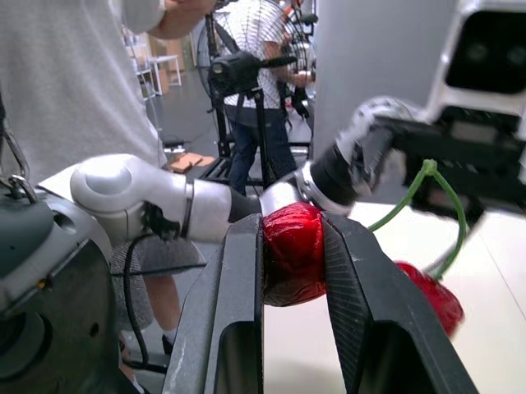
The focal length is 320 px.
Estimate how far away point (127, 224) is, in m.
0.28
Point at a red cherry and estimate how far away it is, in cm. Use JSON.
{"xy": [294, 271], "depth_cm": 9.1}
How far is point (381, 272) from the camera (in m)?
0.07
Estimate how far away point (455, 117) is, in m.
0.16
